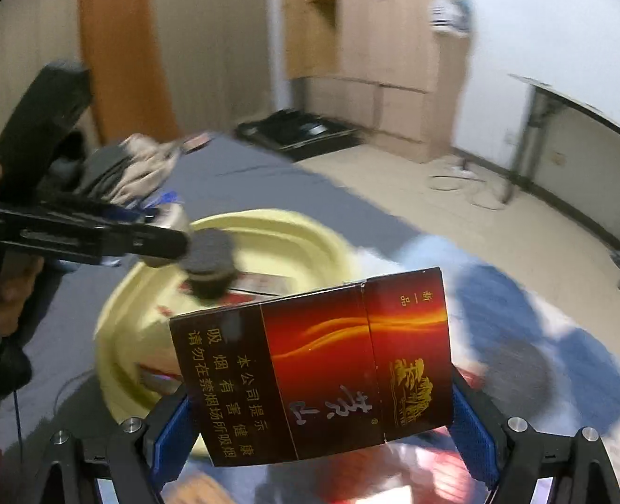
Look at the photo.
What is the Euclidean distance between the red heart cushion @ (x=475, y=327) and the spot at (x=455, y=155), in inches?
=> no red heart cushion in this image
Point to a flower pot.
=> not in the image
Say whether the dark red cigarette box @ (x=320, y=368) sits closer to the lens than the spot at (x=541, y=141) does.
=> yes
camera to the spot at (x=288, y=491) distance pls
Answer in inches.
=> 6.7
